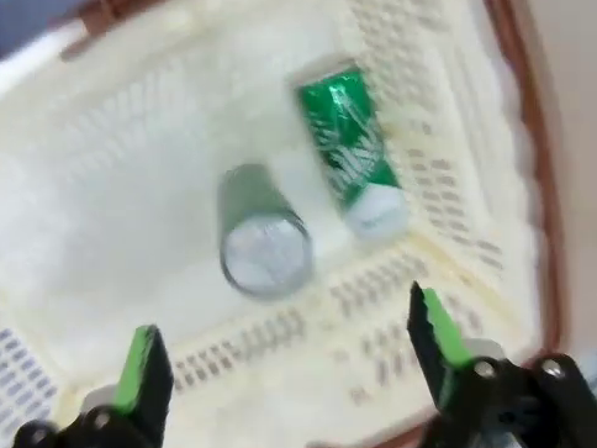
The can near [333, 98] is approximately 47 millimetres in width.
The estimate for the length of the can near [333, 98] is 140 millimetres.
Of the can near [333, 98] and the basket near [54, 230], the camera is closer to the can.
